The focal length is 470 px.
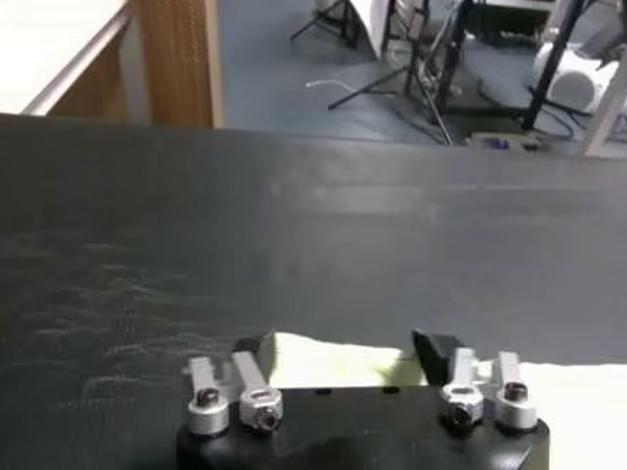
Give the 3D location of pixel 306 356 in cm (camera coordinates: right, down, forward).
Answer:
(-0.4, 6.3, 24.4)

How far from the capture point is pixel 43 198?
0.29m

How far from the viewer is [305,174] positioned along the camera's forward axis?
0.34m

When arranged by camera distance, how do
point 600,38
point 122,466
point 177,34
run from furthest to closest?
point 600,38, point 177,34, point 122,466

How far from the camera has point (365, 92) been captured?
2.37 meters

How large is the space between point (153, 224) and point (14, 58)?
1.060ft

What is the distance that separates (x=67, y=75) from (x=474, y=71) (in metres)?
2.77

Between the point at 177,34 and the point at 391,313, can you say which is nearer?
the point at 391,313

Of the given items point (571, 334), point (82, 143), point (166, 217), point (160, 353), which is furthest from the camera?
point (82, 143)

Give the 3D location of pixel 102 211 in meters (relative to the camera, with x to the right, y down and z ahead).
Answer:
(-0.128, -0.014, 0.286)

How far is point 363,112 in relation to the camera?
2.25m

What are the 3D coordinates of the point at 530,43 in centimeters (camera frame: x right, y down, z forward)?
(163.0, -144.0, 341.7)

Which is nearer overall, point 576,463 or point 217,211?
point 576,463

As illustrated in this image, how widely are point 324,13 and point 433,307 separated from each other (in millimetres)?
3367

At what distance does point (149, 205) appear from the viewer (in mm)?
293

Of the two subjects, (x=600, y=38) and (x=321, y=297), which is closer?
(x=321, y=297)

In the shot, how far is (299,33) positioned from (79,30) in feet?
8.90

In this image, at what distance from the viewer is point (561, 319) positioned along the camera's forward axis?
25.3cm

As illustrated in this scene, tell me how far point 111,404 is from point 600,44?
2.91 meters

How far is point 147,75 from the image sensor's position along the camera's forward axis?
90.2 centimetres

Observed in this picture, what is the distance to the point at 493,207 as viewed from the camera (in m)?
0.33

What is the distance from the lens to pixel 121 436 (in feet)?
0.61

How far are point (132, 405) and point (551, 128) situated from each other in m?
2.50
